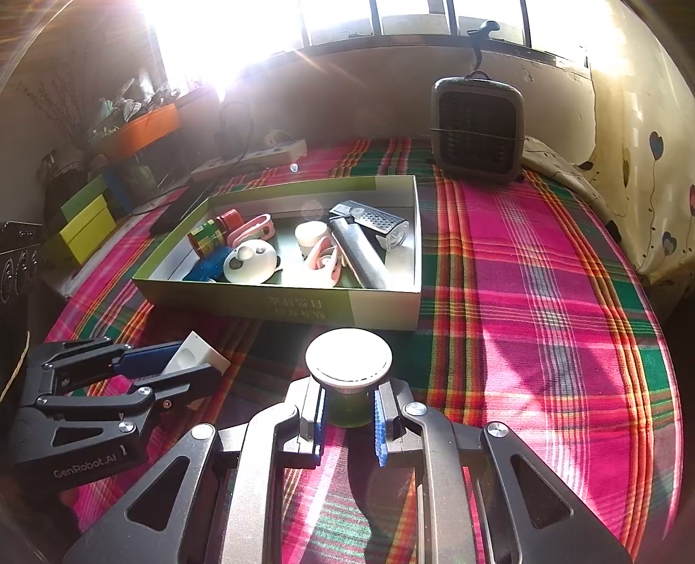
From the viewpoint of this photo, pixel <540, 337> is 0.133 m away.
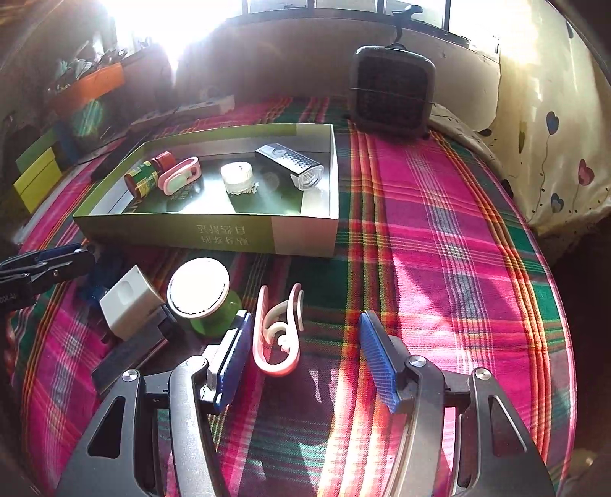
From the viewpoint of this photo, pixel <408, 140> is 0.283 m away.
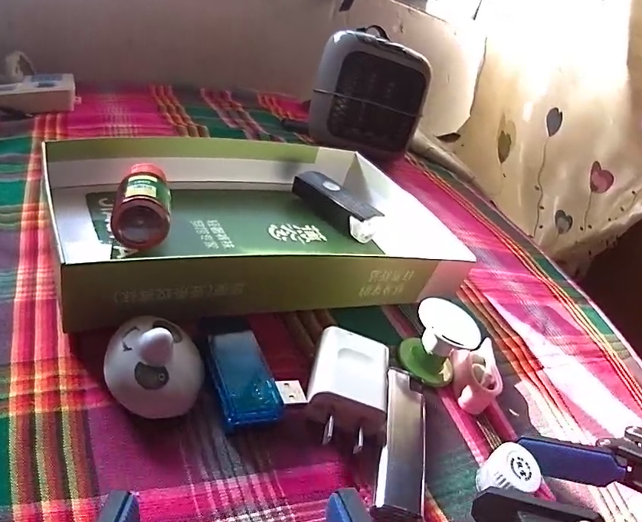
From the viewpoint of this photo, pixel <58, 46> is 0.455 m away.
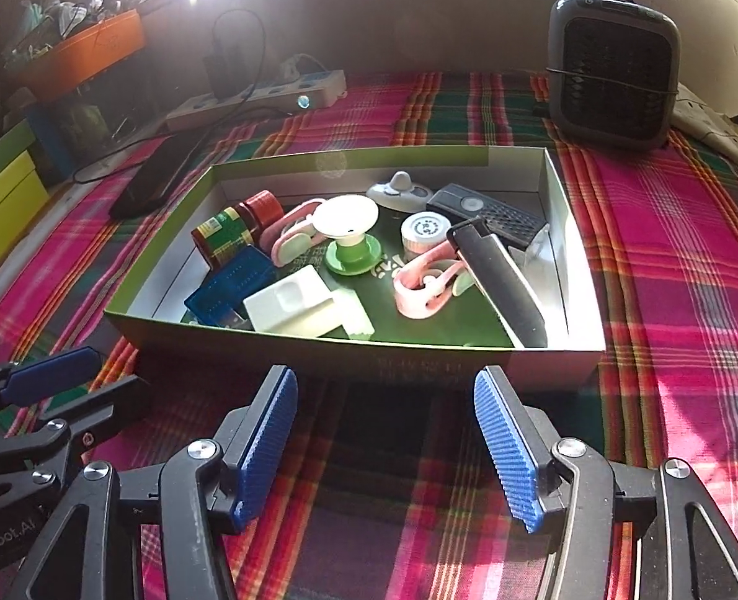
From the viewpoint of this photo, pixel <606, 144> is 0.267 m away.
